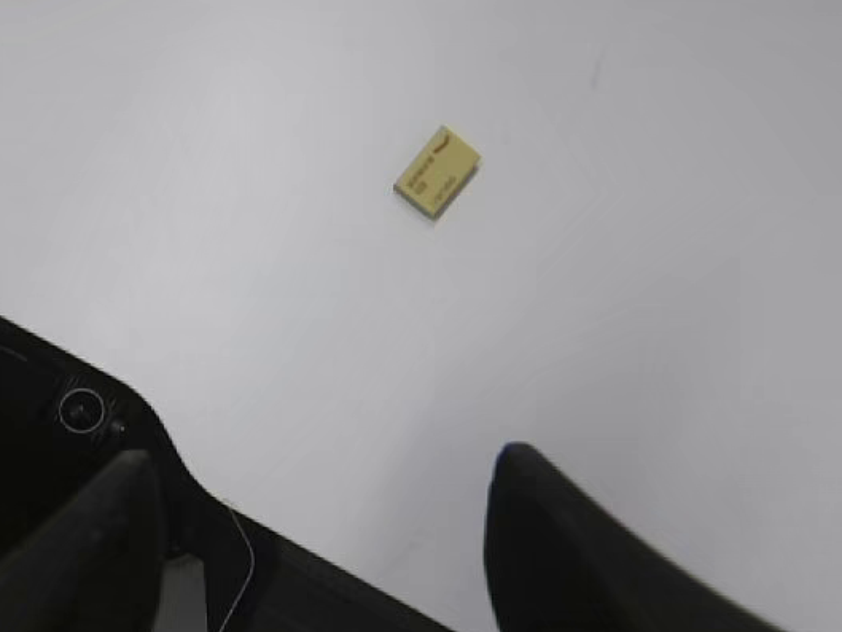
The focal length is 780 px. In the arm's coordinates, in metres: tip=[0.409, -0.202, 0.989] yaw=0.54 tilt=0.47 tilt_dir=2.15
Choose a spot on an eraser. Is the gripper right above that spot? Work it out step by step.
Eraser: pixel (444, 166)
Spot straight below the gripper: (328, 425)
Offset right in the picture ≈ 0.049 m
Offset up in the picture ≈ 0.107 m
Picture right, in the arm's axes = (cos(yaw), sin(yaw)) = (cos(0.54), sin(0.54)) = (0.858, 0.514)
Picture up, in the arm's axes = (-sin(yaw), cos(yaw)) = (-0.514, 0.858)
Move = offset right × picture right + offset up × picture up = 0.049 × (0.858, 0.514) + 0.107 × (-0.514, 0.858) = (-0.013, 0.117) m
Goal = tip + move = (0.409, -0.202) + (-0.013, 0.117) = (0.396, -0.085) m
Distance to move = √((-0.013)² + 0.117²) = 0.118 m
Lined up (within 0.02 m)? 0.118 ≥ 0.02, so no
